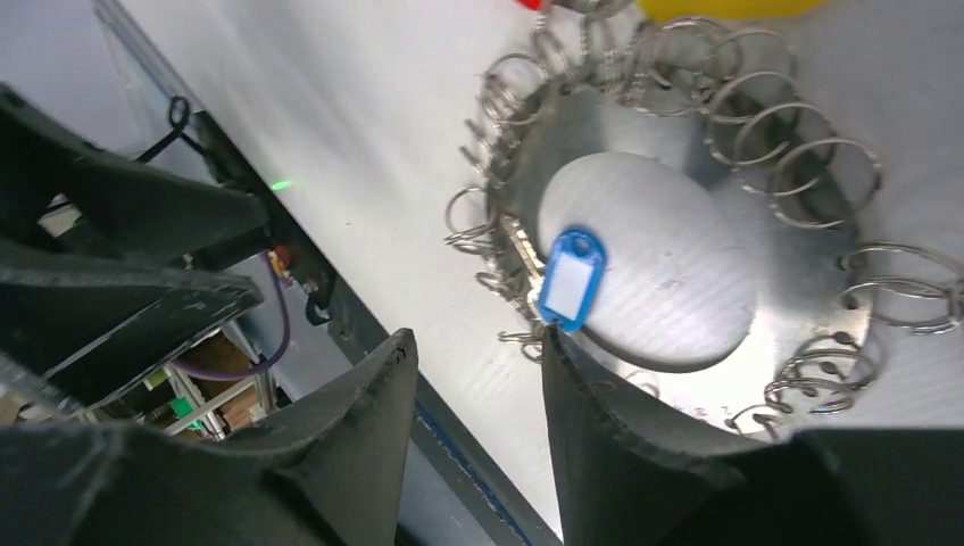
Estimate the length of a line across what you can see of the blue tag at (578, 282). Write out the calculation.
Real size ≈ 2.2 cm
Edge pixels: (545, 271), (597, 289)
Size in pixels = sqrt((597 - 545)^2 + (289 - 271)^2) = 55 px
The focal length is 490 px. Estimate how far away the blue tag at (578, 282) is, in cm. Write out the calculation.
Depth = focal length * real size / size in pixels = 490 * 2.2 / 55 = 19.6 cm
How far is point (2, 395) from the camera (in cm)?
17.4
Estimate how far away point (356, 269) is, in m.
0.352
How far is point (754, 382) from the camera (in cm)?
16.2
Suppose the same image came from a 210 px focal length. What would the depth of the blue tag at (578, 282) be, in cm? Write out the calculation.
Depth = focal length * real size / size in pixels = 210 * 2.2 / 55 = 8.4 cm
